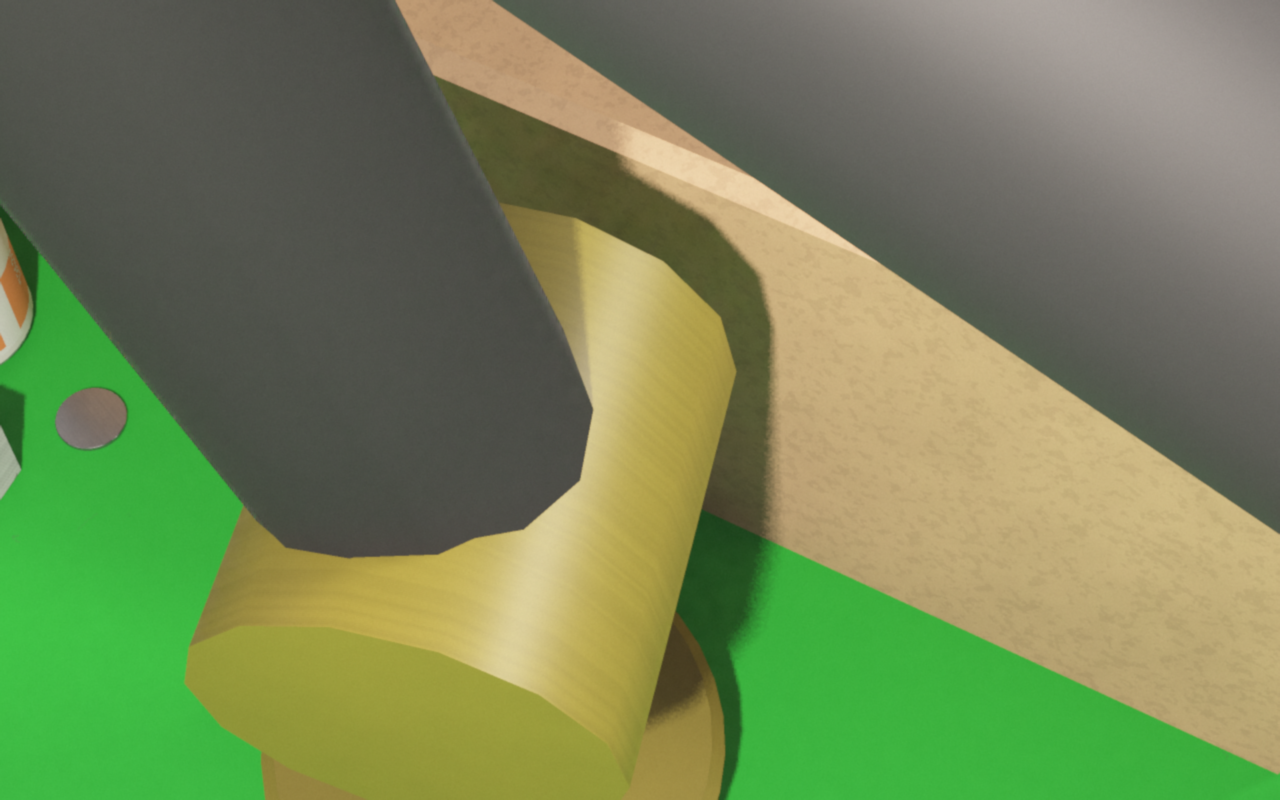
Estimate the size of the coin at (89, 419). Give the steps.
Real size ≈ 2.4 cm
Edge pixels: (55, 419), (126, 419)
Apparent size = 126 - 55 = 71 px
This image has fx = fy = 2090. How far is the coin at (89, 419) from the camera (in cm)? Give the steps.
Distance from the camera = focal length · real size / apparent size = 2090 · 2.4 / 71 = 70.6 cm
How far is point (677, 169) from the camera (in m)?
0.550
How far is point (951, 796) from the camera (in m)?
0.641
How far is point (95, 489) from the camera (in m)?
0.689
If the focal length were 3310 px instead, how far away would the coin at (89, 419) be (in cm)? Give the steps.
Distance from the camera = focal length · real size / apparent size = 3310 · 2.4 / 71 = 111.9 cm
